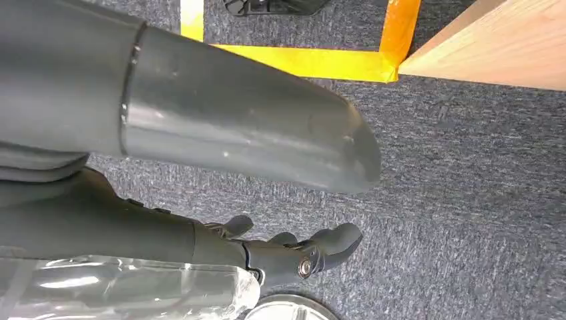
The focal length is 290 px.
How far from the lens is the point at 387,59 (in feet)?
1.908

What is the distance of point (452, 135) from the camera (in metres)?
0.585

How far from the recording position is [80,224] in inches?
5.33

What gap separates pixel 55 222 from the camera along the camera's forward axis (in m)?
0.129

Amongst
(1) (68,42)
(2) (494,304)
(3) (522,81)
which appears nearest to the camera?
(1) (68,42)

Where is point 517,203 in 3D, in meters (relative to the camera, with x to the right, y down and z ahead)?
(0.479, 0.084, 0.584)

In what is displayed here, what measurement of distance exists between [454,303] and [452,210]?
23.1 cm

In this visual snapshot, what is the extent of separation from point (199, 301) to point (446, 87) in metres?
0.592

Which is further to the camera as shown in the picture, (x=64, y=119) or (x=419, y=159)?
(x=419, y=159)

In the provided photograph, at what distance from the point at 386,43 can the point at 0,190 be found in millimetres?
613

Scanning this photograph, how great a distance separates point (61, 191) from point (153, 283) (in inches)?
2.47

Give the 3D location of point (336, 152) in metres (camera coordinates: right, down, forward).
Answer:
(0.022, -0.004, 0.121)

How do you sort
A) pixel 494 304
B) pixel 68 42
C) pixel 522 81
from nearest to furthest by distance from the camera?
pixel 68 42 → pixel 522 81 → pixel 494 304

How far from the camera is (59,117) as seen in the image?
0.319 ft

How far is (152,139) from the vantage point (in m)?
0.106

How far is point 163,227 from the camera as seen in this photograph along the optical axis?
161mm

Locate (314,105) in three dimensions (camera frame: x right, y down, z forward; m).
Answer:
(0.013, -0.023, 0.118)

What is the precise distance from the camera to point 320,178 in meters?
0.125

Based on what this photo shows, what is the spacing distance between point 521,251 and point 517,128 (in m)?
0.267

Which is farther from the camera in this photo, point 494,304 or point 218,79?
point 494,304

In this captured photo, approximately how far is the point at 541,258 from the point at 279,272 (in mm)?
684

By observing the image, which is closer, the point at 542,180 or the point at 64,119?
the point at 64,119

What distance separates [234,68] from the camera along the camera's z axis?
110mm
